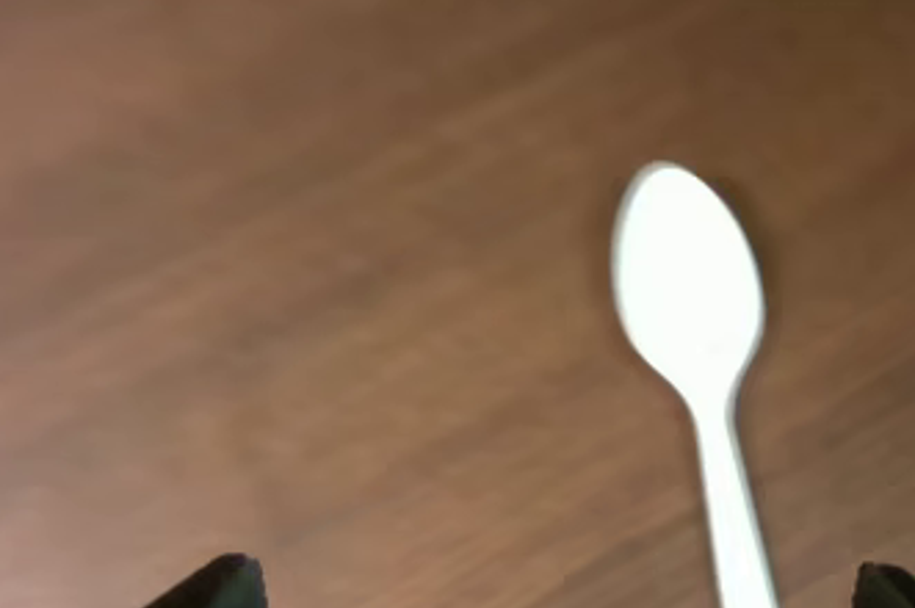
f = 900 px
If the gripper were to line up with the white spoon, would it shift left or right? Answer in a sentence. To bring the tool in line with the white spoon, nudge it right.
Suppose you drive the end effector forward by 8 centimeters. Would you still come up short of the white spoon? yes
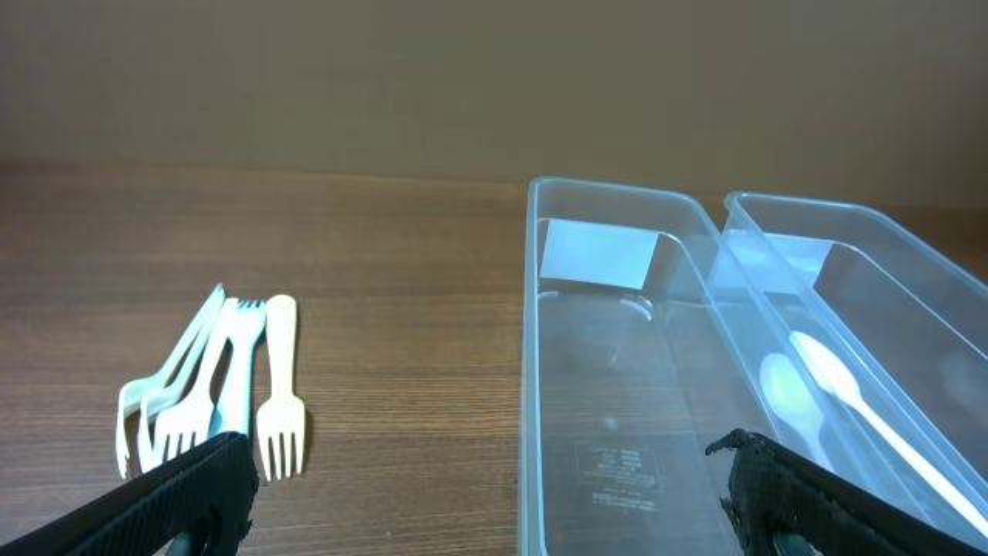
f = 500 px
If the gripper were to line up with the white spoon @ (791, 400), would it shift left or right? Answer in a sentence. To bring the tool in line with the white spoon @ (791, 400), nudge it right.
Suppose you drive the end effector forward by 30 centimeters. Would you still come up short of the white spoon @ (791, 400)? no
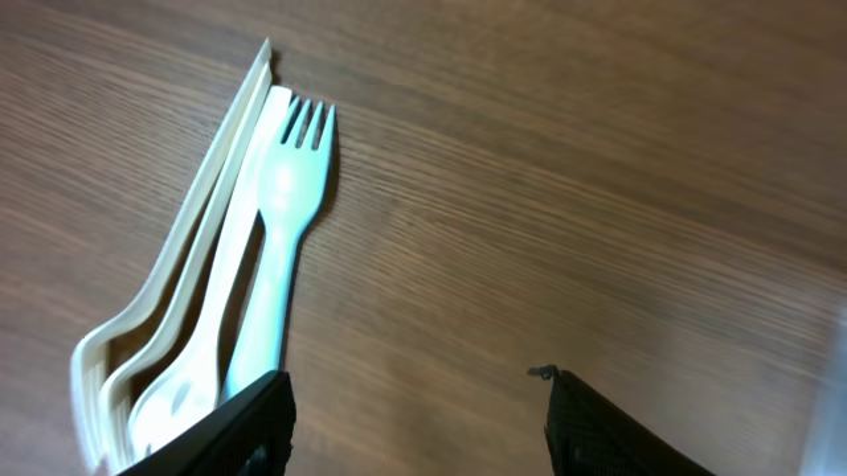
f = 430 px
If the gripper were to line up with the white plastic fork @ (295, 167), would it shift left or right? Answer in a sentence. To bring the tool in line with the white plastic fork @ (295, 167), nudge it left.
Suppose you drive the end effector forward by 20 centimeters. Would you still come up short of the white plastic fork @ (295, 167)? no
